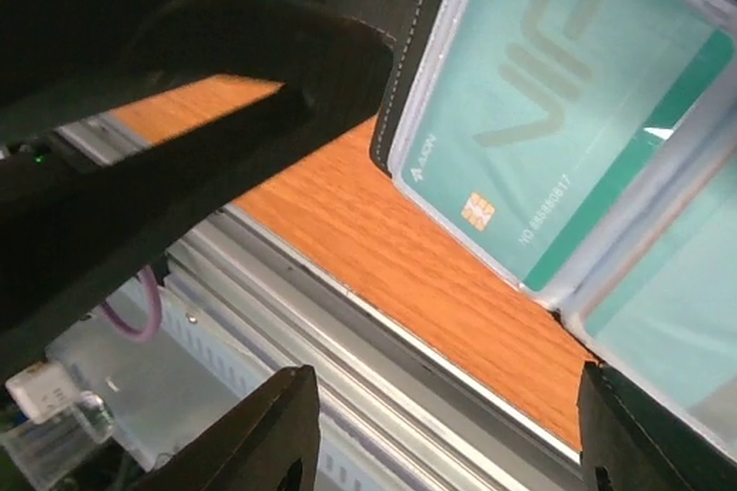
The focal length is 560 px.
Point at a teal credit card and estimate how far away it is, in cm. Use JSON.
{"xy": [577, 65], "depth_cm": 12.0}
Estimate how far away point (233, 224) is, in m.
0.309
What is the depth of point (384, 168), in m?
0.187
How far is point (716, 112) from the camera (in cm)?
10.8
